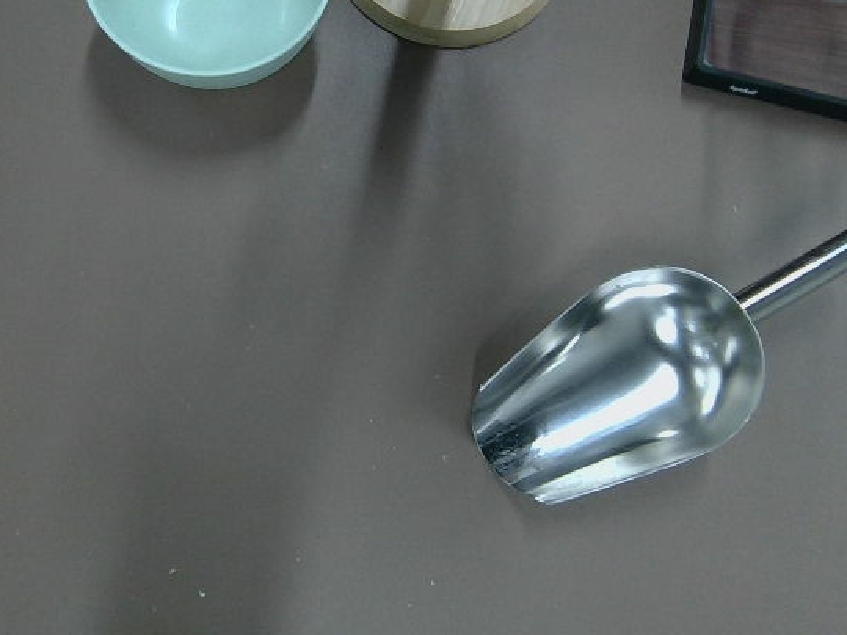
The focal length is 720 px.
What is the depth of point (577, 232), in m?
0.420
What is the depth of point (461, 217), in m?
0.420
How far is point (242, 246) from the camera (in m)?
0.411
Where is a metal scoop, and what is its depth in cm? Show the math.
Location: (643, 377)
Endpoints: (639, 271), (700, 454)
Span in the image = sqrt((700 - 639)**2 + (454 - 271)**2) = 193 px
True span ~ 9.6 cm
Distance = focal length * true span / span in the image = 720 * 9.6 / 193 = 35.8 cm
